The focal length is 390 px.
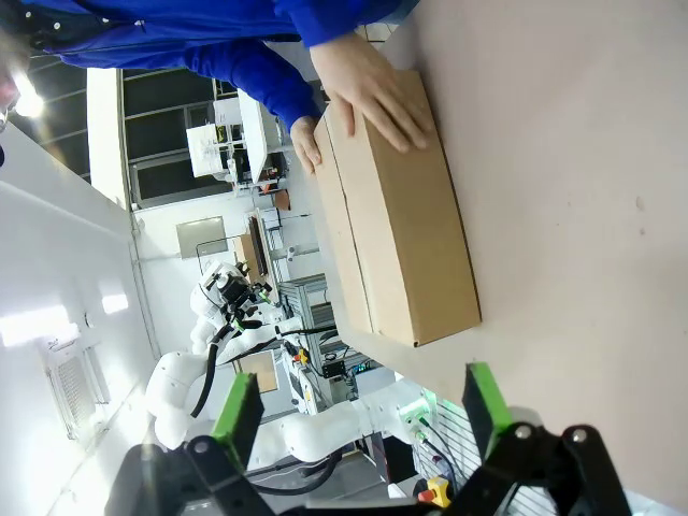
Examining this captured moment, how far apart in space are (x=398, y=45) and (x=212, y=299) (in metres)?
0.736

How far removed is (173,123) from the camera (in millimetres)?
5063

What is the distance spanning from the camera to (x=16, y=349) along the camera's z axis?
5.891 ft

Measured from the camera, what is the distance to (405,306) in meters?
0.455

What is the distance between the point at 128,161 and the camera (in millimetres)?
4809

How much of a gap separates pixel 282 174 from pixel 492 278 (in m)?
4.684

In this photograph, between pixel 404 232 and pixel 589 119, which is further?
pixel 404 232

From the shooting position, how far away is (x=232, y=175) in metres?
4.586

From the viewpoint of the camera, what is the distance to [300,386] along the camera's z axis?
2549mm

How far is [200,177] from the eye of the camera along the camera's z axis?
208.40 inches

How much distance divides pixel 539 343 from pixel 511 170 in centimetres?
19.1

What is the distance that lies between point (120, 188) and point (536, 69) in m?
5.308

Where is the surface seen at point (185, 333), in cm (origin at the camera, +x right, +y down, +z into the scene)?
(-226.4, 94.8, 514.3)

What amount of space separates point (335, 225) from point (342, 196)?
7.1cm

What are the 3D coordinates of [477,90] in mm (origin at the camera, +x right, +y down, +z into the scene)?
(149, -198, 389)

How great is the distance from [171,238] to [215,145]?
1.603 m

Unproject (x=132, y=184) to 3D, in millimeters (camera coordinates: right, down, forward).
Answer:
(-3047, -1186, 4921)

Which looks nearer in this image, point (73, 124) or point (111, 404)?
point (111, 404)

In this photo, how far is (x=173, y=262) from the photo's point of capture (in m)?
5.154

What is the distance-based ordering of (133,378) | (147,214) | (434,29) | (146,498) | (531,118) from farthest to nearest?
(147,214) → (133,378) → (434,29) → (531,118) → (146,498)

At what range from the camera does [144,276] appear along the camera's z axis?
196.44 inches

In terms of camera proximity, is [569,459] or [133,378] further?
[133,378]

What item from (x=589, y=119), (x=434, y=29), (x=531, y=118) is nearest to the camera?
(x=589, y=119)
